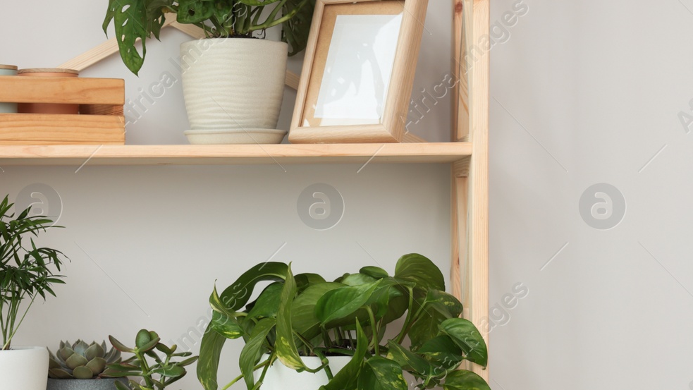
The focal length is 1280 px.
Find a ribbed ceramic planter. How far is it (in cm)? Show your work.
Location: (233, 82)
Edges: (181, 82), (285, 81)
Size in pixels = sqrt((285 - 181)**2 + (82 - 81)**2) = 104 px
True size ~ 13.6 cm
Depth = focal length * true size / size in pixels = 1280 * 13.6 / 104 = 167.4 cm
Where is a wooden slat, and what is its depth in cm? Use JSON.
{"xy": [161, 151], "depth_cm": 163.9}
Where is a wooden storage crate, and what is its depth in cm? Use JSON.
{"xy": [17, 125], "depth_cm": 166.8}
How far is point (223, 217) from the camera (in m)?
1.86
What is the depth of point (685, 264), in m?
1.85
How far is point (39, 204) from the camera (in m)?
1.87
